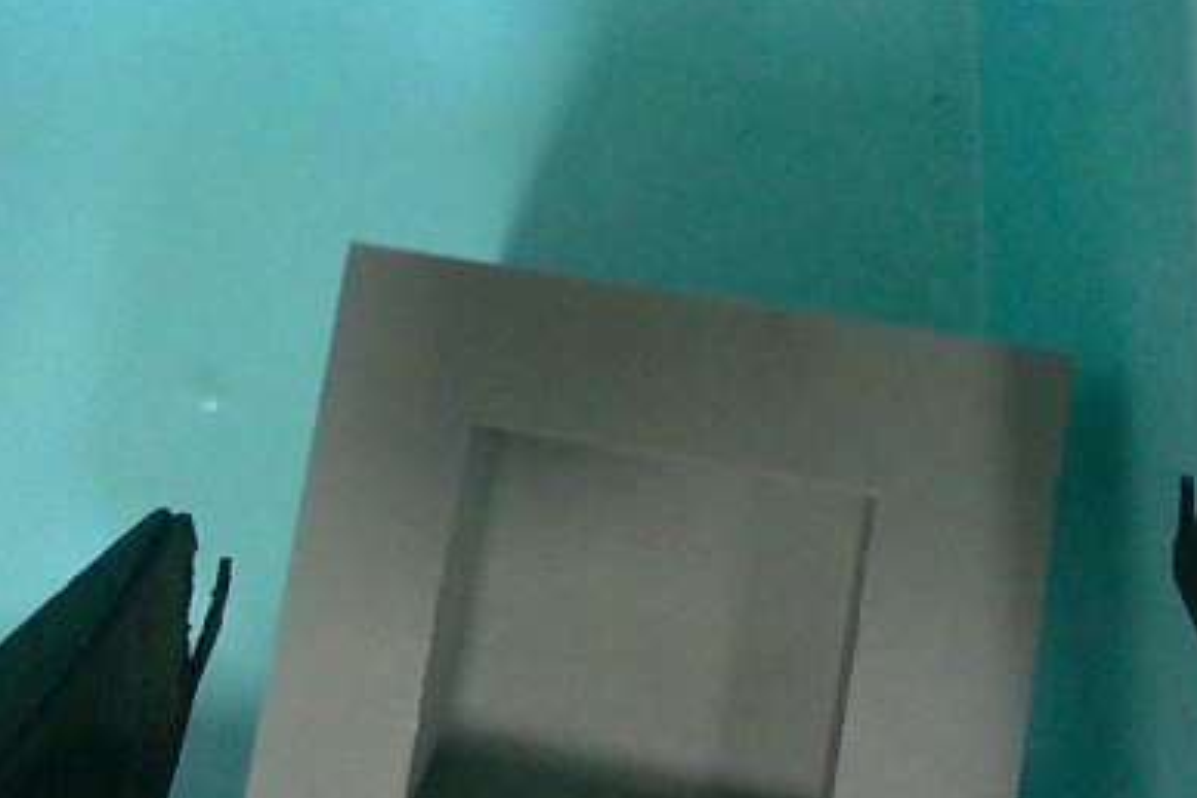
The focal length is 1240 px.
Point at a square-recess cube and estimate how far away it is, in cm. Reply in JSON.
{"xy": [657, 638], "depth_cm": 16.1}
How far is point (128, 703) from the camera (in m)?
0.086
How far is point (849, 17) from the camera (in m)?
0.237
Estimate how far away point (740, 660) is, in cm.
15.7
